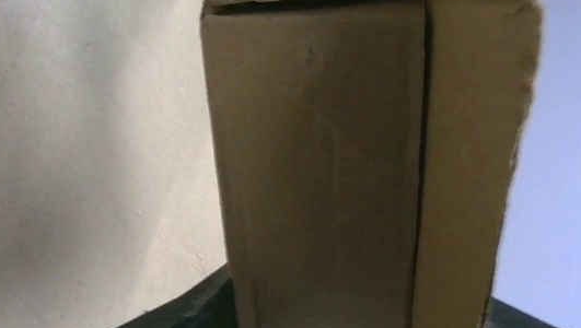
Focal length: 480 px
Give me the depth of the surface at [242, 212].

It's about 104 millimeters away.

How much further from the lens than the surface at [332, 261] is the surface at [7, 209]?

Approximately 113 millimeters.

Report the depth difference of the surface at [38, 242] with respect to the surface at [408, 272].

Looks like 135 millimeters.

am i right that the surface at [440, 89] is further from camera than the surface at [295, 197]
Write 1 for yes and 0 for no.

0

